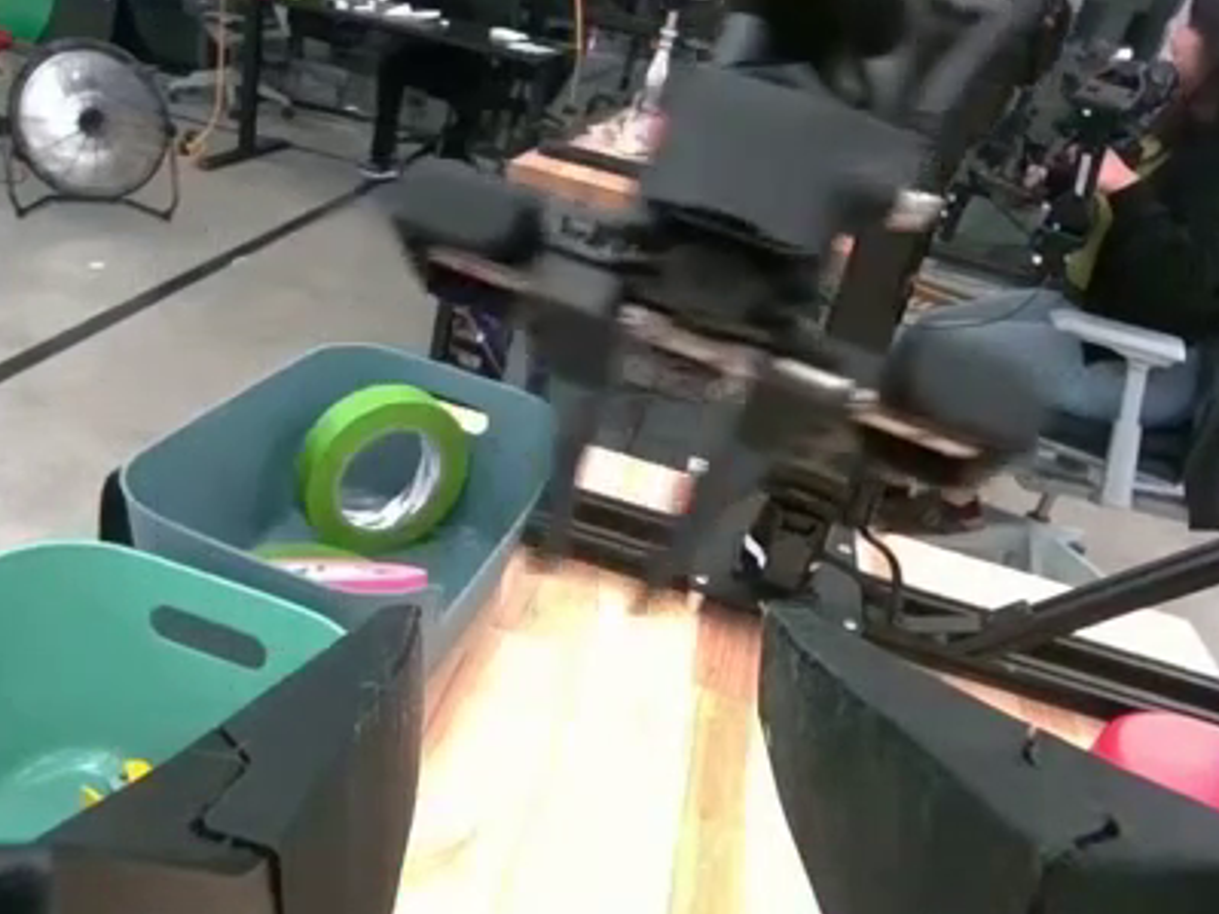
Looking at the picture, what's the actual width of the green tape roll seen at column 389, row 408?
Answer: 11.8 centimetres
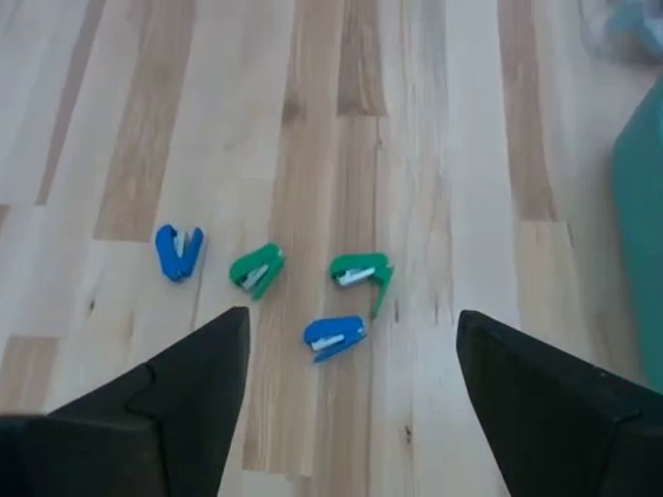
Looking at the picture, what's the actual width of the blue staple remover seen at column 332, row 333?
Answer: 2.2 centimetres
